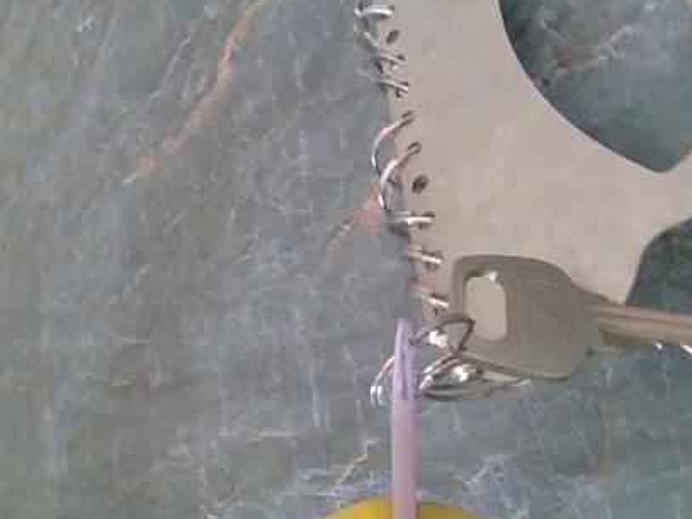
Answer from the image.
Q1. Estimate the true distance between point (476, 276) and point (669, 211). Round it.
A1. 0.04 metres or so.

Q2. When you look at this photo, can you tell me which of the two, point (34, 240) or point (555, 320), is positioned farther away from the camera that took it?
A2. I think point (34, 240).

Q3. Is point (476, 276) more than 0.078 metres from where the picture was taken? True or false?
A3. true

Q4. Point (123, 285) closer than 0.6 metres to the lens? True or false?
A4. true

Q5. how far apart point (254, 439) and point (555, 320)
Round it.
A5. Roughly 0.15 metres.

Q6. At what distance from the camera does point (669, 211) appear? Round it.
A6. Roughly 0.13 metres from the viewpoint.

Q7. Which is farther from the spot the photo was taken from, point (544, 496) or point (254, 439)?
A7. Point (254, 439) sits farther back.

